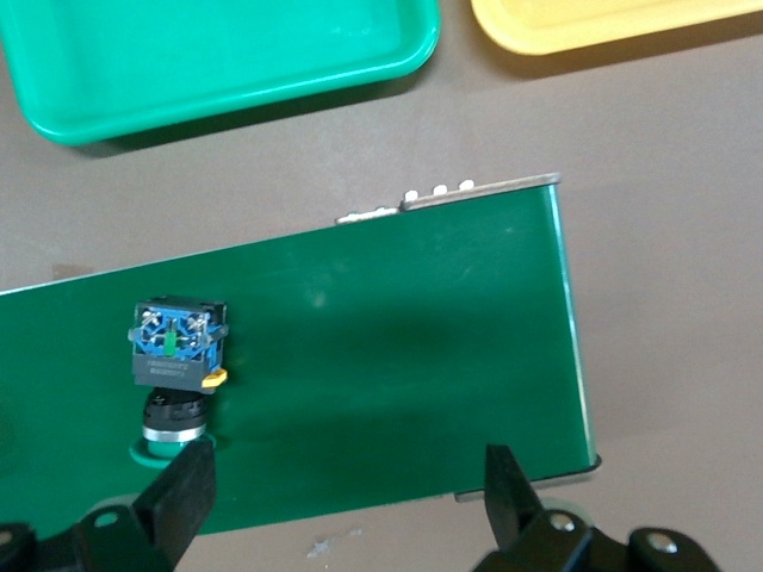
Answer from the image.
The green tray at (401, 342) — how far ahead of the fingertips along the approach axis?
74 mm
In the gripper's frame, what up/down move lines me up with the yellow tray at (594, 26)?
194 mm up
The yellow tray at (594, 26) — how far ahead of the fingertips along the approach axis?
113 mm
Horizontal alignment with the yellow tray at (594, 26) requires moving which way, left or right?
right
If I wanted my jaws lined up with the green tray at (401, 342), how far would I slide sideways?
20 mm to the right
